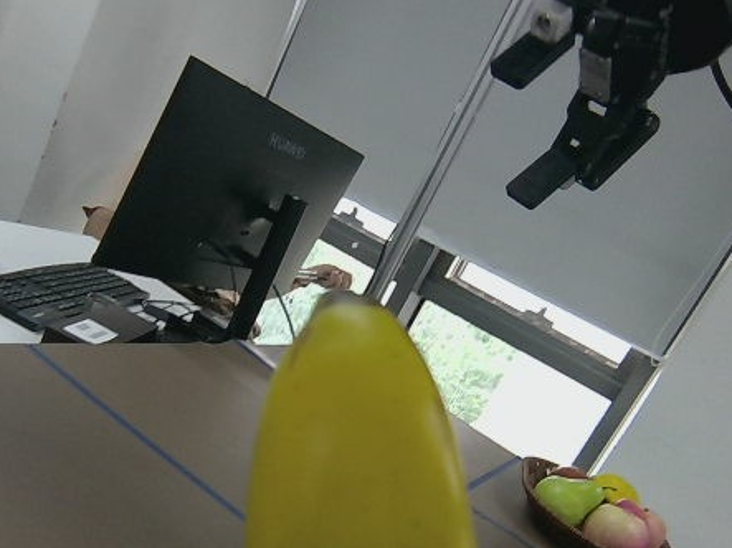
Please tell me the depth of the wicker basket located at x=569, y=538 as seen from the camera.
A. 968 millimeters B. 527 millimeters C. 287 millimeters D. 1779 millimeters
A.
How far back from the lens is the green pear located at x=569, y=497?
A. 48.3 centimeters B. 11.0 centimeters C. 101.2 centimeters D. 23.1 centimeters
C.
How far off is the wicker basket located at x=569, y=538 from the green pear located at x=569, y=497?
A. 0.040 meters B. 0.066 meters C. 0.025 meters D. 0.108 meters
B.
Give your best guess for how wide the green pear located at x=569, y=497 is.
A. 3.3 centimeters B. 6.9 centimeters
B.
